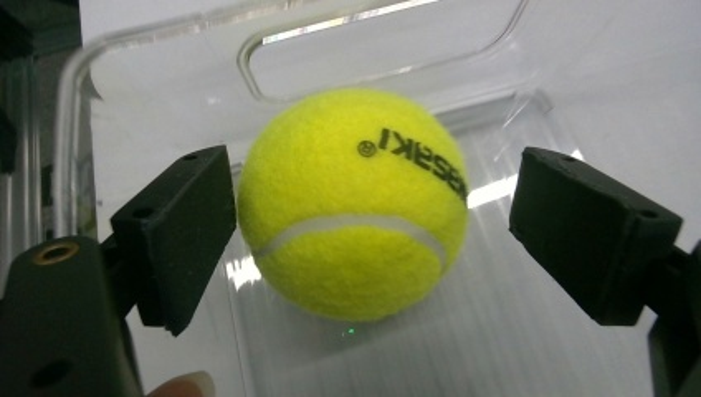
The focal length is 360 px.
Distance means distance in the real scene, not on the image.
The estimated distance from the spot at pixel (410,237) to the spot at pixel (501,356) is 0.081 m.
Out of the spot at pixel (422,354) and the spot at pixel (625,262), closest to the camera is the spot at pixel (625,262).
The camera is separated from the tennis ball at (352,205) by 0.079 m.
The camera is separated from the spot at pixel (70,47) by 1.022 m.
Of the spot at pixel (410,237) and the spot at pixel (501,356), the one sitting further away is the spot at pixel (501,356).
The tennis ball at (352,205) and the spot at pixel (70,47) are 1.315 m apart.
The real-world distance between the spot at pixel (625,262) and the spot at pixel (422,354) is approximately 0.081 m.
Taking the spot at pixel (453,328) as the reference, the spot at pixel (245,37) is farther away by 0.049 m.
